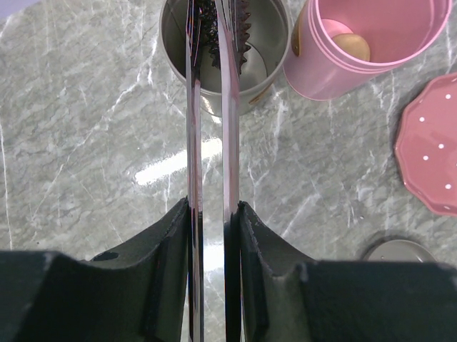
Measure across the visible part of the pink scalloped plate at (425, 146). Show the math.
Actual size: about 15.1 cm
Edges: (425, 87), (425, 204)
Apparent size = 204 - 87 = 117 px
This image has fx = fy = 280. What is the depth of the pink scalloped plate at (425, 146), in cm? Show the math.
Distance from the camera = focal length * actual size / apparent size = 280 * 15.1 / 117 = 36.1 cm
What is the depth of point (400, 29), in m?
0.272
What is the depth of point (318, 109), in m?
0.378
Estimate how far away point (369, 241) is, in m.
0.391
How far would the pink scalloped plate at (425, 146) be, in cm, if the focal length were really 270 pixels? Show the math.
Distance from the camera = focal length * actual size / apparent size = 270 * 15.1 / 117 = 34.8 cm
